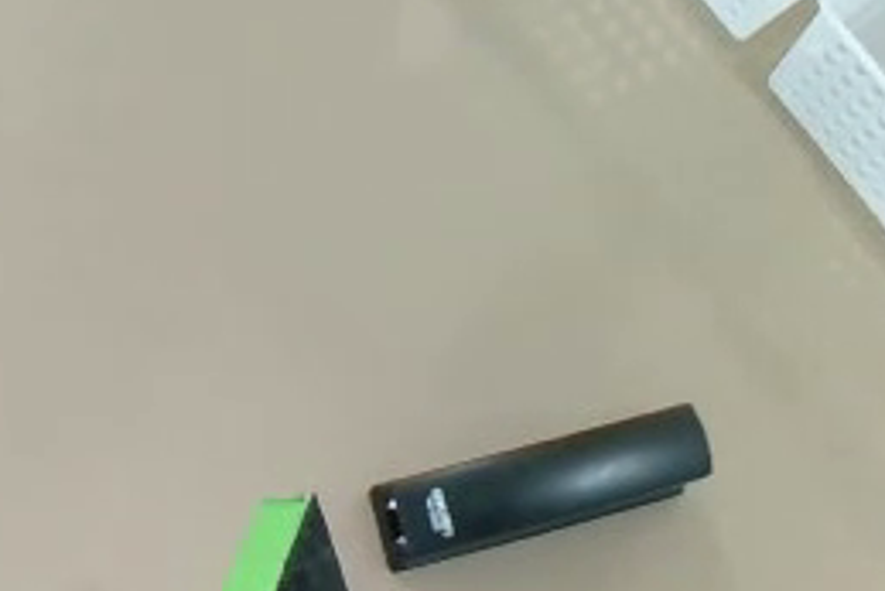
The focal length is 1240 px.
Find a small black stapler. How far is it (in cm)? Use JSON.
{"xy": [541, 486], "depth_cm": 41.6}
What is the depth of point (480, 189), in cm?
50.0
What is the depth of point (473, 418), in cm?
46.2
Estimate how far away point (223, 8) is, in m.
0.494
